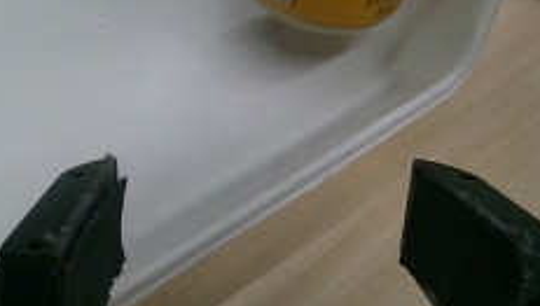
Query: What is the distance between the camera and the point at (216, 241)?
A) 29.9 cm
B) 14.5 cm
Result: B) 14.5 cm
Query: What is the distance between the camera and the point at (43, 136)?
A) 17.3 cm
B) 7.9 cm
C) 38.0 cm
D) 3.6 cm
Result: A) 17.3 cm
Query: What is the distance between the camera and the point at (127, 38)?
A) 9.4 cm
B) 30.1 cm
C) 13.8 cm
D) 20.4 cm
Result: D) 20.4 cm
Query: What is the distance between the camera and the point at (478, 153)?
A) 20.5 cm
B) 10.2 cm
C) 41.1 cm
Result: A) 20.5 cm
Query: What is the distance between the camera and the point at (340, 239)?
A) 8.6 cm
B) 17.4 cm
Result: B) 17.4 cm
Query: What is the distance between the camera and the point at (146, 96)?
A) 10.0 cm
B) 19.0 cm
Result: B) 19.0 cm
